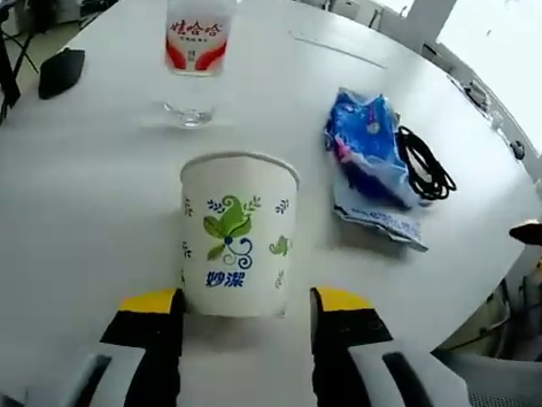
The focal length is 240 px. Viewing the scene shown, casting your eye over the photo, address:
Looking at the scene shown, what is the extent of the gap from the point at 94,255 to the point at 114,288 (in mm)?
26

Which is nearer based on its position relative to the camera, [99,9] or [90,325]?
[90,325]

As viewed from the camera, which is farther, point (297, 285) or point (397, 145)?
point (397, 145)

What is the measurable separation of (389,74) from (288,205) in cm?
59.1

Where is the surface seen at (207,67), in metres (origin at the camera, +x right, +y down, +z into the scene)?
(-0.045, -0.099, 0.152)

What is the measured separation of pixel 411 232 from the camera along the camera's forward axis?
0.651 ft

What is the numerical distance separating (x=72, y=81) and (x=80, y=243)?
20.7 cm

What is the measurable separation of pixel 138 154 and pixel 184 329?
13.8 cm

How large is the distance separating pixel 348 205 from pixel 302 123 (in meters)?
0.11

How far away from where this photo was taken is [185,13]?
0.11 meters

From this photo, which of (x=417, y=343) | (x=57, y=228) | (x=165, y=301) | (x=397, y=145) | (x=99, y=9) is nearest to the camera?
(x=165, y=301)

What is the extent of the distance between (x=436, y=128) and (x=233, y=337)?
530 millimetres

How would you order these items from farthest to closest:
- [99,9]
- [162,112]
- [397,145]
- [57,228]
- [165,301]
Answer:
[99,9] → [397,145] → [162,112] → [57,228] → [165,301]

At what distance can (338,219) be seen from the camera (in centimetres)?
20.1

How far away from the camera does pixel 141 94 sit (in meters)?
0.21

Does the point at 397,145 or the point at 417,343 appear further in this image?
the point at 397,145

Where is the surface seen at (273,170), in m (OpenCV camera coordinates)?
(0.001, -0.014, 0.104)

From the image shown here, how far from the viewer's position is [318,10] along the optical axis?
2.503 feet

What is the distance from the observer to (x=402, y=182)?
0.19m

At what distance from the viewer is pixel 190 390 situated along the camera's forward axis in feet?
0.34

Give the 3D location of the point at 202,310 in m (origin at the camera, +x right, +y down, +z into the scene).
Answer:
(-0.029, 0.048, 0.097)

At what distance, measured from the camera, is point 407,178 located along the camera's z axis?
0.19 m

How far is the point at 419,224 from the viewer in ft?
0.71
